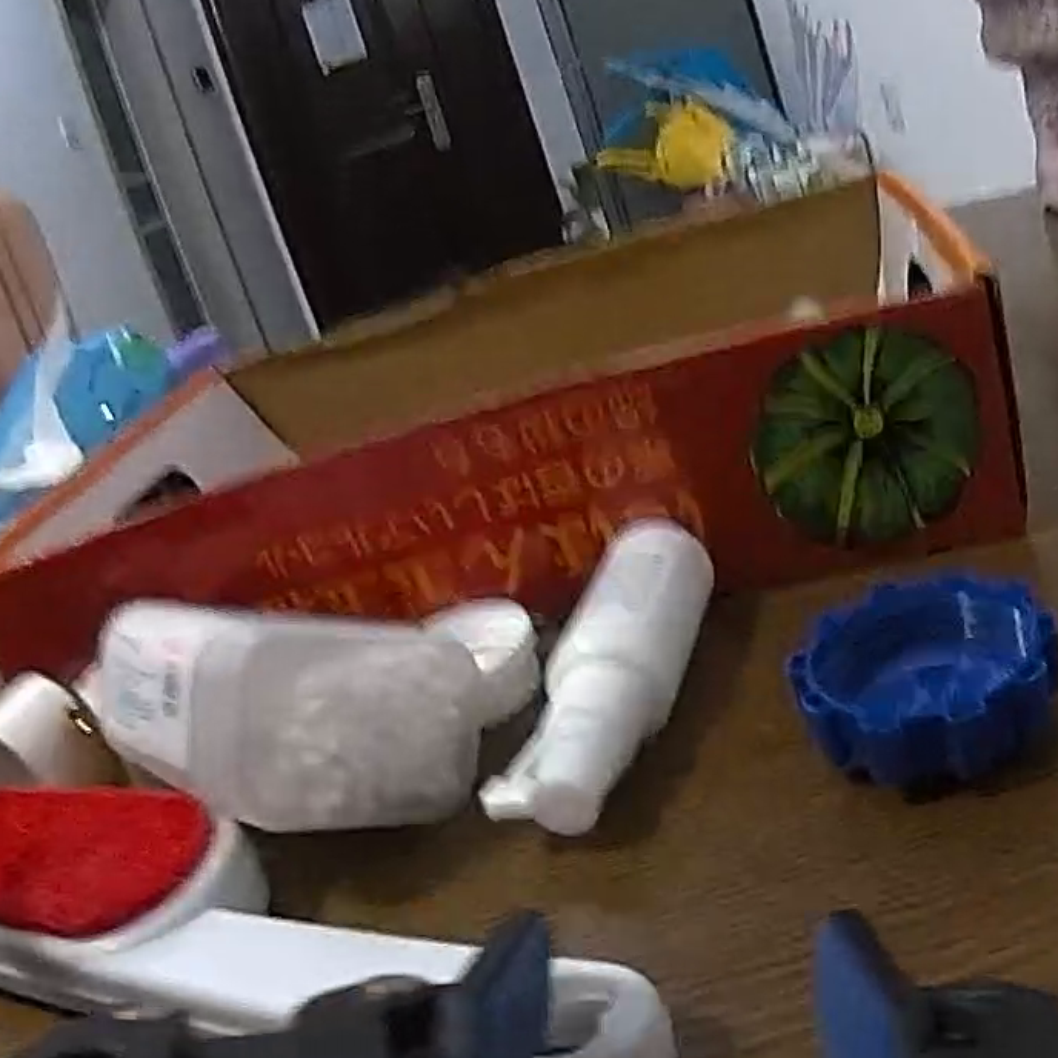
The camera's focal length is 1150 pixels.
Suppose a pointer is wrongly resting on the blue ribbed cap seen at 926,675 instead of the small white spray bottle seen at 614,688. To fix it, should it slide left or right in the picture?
left
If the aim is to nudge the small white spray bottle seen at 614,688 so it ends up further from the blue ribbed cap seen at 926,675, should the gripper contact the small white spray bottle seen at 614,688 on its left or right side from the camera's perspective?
right
